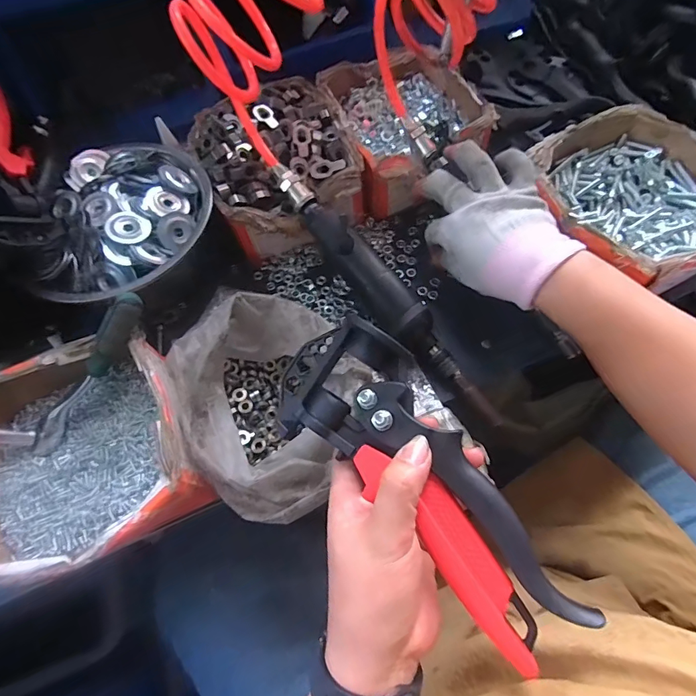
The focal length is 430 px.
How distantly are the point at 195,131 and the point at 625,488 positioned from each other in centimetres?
60.2

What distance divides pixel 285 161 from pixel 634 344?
0.331 meters

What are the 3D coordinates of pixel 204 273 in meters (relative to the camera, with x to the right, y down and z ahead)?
(-0.146, -0.075, 0.433)

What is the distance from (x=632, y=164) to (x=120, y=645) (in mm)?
923

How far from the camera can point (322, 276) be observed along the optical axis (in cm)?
42.8

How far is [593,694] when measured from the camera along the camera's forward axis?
21.3cm

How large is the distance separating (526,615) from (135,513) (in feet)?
0.774

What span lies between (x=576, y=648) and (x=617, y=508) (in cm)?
29.2

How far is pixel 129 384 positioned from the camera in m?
0.355

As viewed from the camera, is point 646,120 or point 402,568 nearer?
point 402,568

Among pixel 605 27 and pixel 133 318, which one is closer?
pixel 133 318

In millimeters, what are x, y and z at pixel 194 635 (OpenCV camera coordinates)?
(-144, 268, 398)

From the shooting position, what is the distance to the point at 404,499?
0.704 feet

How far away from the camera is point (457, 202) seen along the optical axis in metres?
0.357

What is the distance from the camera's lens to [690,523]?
0.431 meters

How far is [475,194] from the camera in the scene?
35.2 cm

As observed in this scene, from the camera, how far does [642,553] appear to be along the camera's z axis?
432 mm

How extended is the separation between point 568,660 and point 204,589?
315mm

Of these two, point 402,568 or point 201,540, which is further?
point 201,540

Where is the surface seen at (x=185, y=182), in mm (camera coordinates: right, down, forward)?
(-153, -155, 400)

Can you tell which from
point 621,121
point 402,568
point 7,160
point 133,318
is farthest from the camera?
point 621,121

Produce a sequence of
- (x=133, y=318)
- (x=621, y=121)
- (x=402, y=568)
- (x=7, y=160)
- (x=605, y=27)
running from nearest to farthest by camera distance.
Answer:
1. (x=402, y=568)
2. (x=133, y=318)
3. (x=7, y=160)
4. (x=621, y=121)
5. (x=605, y=27)

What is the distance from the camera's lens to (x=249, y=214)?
37.8cm
